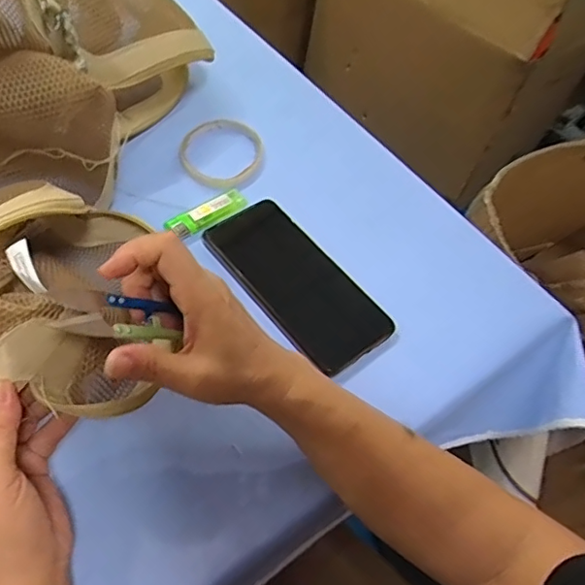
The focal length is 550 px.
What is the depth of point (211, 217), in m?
0.493
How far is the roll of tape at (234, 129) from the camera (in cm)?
54.3
